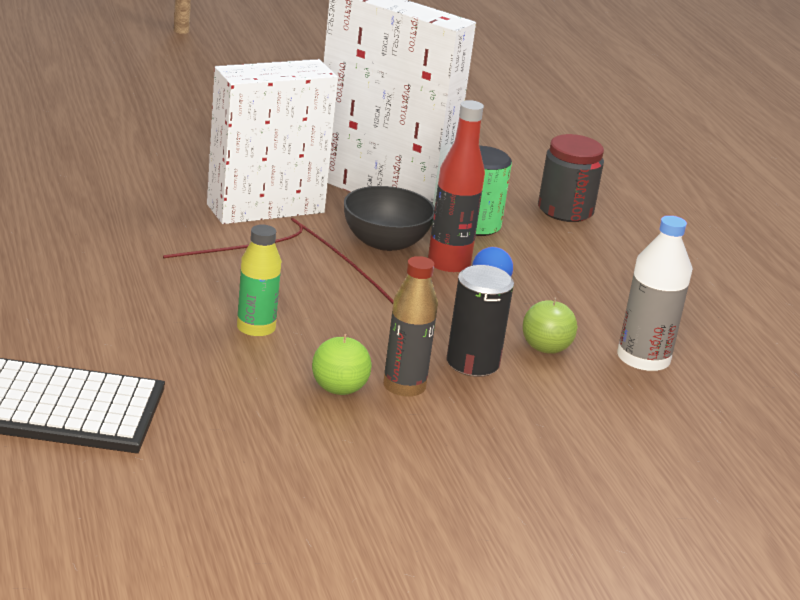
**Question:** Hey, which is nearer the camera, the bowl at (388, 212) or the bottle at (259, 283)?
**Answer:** the bottle

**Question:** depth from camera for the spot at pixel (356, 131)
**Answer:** 2.23 meters

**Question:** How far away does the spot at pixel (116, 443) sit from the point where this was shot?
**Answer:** 1.65 meters

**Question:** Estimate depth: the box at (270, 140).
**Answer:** 2.11 meters

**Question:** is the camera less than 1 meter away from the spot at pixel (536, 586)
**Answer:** no

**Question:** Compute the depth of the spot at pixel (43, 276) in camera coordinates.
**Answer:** 1.96 meters

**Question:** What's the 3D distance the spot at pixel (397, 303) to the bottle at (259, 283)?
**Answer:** 0.19 meters

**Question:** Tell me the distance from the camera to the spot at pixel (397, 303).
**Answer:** 1.77 meters

